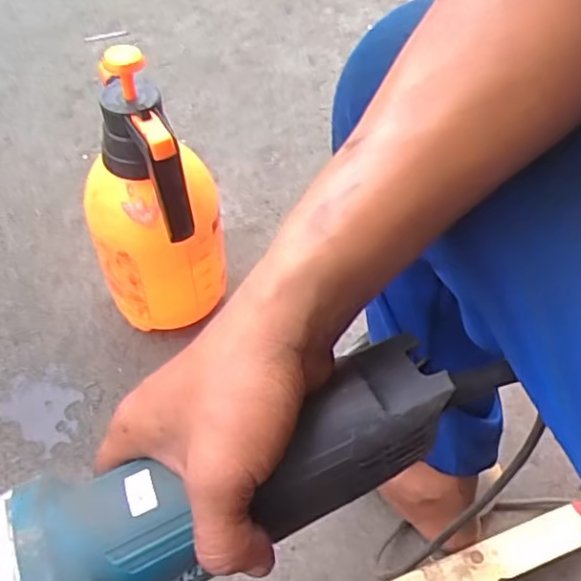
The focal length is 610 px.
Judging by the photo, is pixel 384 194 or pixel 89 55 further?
pixel 89 55

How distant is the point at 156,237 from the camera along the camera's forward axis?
57.4 centimetres

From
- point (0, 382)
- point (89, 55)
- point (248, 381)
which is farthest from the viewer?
point (89, 55)

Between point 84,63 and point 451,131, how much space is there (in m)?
0.88

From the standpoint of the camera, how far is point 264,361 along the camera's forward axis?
9.03 inches

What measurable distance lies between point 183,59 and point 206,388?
0.93m

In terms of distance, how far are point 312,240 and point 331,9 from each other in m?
1.01

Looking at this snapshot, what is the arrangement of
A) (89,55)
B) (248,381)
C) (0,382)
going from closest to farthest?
(248,381), (0,382), (89,55)

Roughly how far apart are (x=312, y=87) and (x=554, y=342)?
0.77 meters

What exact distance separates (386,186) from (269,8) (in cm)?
99.7

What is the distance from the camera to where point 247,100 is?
37.39 inches

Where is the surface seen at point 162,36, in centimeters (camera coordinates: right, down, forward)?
(-21.8, -43.3, 103.3)

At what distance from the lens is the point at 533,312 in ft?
0.98

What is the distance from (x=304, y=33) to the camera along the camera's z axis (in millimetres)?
1071

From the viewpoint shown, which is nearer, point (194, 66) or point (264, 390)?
point (264, 390)

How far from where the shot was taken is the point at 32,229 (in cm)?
77.8

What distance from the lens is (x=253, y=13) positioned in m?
1.09

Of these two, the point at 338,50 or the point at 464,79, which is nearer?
the point at 464,79

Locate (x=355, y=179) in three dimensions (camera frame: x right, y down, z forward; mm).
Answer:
(26, -44, 241)

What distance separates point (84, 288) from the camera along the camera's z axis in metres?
0.73

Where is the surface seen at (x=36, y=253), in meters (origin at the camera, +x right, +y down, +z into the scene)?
(-0.318, -0.046, 0.757)

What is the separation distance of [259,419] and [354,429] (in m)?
0.05

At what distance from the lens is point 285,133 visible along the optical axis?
0.92 m
